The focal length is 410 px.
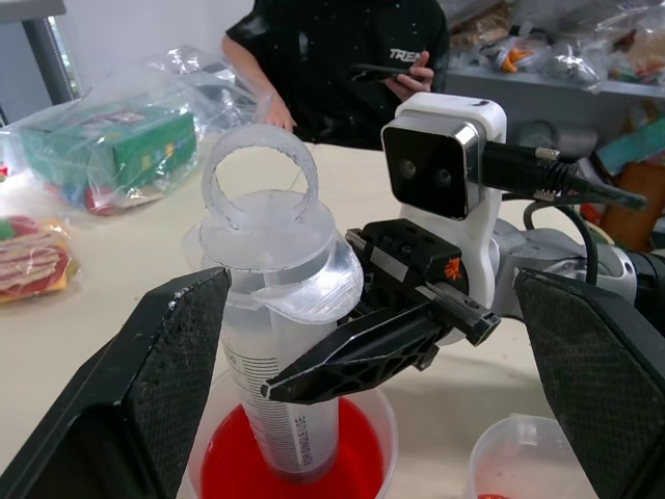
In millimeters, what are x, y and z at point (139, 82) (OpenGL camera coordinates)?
(-256, 224, -538)

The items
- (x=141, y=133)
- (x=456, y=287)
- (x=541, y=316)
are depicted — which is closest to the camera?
(x=541, y=316)

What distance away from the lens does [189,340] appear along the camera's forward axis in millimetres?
77

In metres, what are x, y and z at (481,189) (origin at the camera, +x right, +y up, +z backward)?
(0.057, 0.024, -0.158)

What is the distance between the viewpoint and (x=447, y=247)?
0.530ft

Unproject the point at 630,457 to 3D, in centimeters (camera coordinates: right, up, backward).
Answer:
(4.5, -3.1, -6.1)

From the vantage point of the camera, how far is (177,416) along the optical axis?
7.0 cm

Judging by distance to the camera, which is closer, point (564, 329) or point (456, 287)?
point (564, 329)

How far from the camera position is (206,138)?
1.945 feet

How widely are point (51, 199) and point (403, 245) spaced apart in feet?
1.682

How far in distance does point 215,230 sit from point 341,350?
5.2 cm

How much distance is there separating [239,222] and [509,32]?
1.630 metres

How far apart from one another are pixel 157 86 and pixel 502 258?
0.503 m

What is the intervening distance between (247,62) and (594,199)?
3.056 ft

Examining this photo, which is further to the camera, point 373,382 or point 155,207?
point 155,207

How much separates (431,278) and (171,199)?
0.450 m

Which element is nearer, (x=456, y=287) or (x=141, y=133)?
(x=456, y=287)

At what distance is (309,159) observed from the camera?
0.130 m

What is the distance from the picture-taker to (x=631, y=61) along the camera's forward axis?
1290 millimetres

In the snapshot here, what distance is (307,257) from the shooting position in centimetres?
11.8

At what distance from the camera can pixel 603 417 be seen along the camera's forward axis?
0.223ft

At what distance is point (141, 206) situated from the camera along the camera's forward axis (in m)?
0.506

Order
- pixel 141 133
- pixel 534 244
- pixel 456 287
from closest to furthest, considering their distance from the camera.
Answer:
1. pixel 456 287
2. pixel 534 244
3. pixel 141 133
